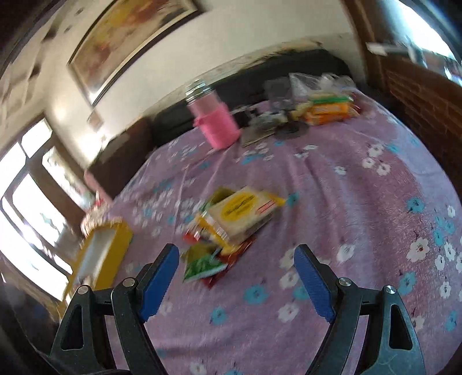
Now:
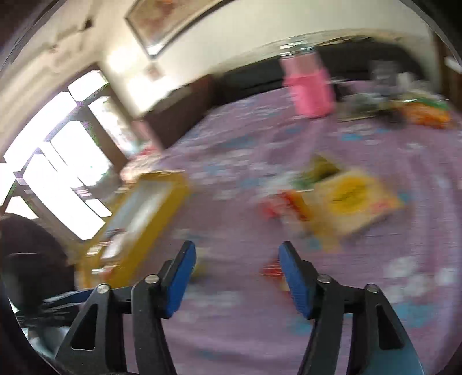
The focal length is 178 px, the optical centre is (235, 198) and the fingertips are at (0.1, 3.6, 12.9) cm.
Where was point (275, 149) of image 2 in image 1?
[191, 185]
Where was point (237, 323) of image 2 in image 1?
[173, 325]
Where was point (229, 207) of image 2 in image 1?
[157, 242]
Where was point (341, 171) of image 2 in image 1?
[234, 192]
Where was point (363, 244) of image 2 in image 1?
[256, 244]
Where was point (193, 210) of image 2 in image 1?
[136, 248]
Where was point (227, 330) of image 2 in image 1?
[167, 331]
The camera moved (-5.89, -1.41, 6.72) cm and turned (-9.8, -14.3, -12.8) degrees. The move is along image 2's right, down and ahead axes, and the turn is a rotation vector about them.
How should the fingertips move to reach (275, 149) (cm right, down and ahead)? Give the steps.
Same point in image 1: (191, 185)
Lens distortion: too large to triangulate
Depth ≈ 30.3 cm
Right of the camera ≈ 7.2 cm
Down from the camera ≈ -8.7 cm
Offset = (right, down, depth) − fingertips = (7.2, -8.7, 30.3) − (0.1, 3.6, 12.9) = (7.1, -12.3, 17.4) cm
Between the fingers? no
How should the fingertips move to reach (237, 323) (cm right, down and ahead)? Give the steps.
Same point in image 1: (173, 325)
Lens distortion: too large to triangulate
Depth ≈ 14.4 cm
Right of the camera ≈ 0.2 cm
Down from the camera ≈ 12.3 cm
Offset = (right, down, depth) − fingertips = (0.2, 12.3, 14.4) − (0.1, 3.6, 12.9) = (0.1, 8.7, 1.5) cm
Between the fingers? no
